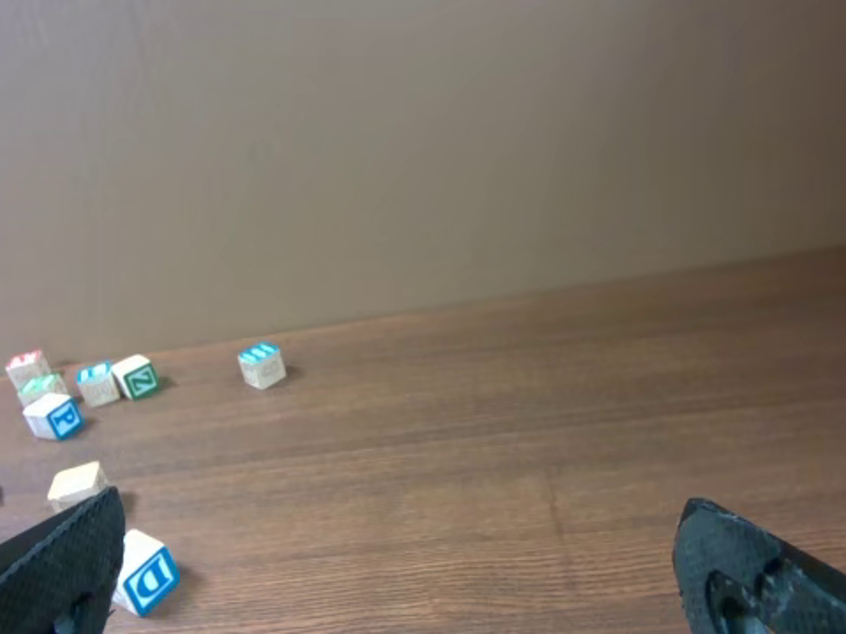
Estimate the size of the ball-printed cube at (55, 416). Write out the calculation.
True span: about 4.2 cm
Endpoints: (31, 429), (76, 406)
Span in pixels = sqrt((76 - 31)^2 + (429 - 406)^2) = 51 px
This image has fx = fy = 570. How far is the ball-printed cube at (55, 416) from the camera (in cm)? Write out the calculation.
Depth = focal length * true span / span in pixels = 570 * 4.2 / 51 = 46.9 cm
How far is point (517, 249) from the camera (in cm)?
61.1
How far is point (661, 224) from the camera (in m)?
0.603
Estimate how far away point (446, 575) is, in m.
0.311
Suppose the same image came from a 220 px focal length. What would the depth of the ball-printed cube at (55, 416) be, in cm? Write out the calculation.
Depth = focal length * true span / span in pixels = 220 * 4.2 / 51 = 18.1 cm
